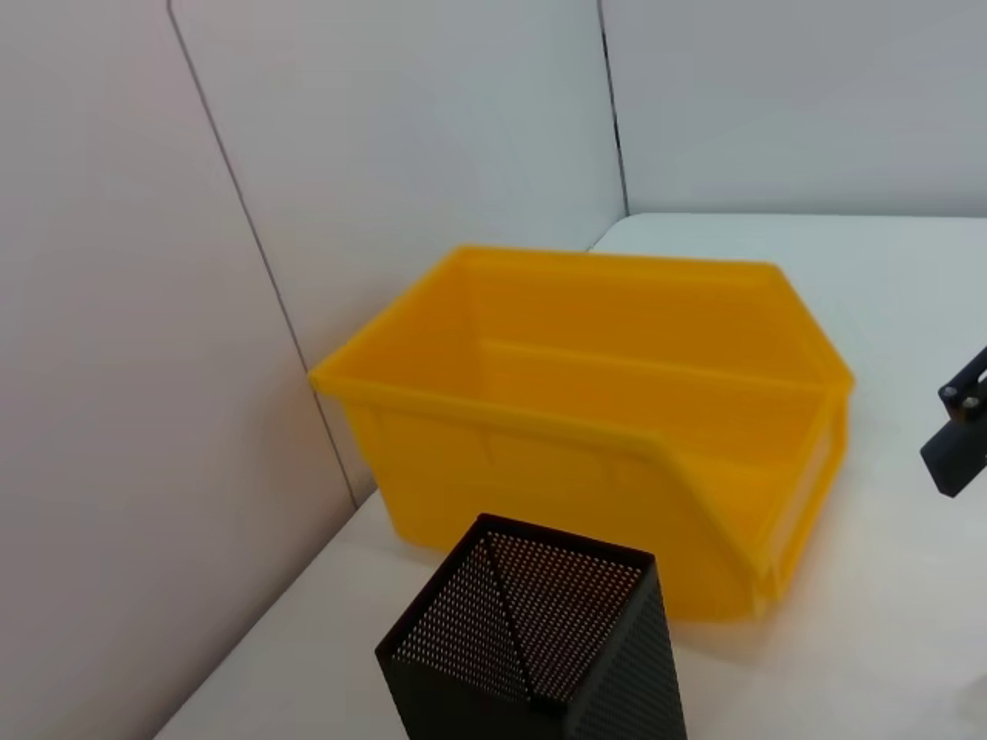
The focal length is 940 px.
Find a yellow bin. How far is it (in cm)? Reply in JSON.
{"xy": [639, 401], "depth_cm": 51.5}
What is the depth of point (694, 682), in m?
0.402
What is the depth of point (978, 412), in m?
0.314
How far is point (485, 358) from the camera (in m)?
0.560
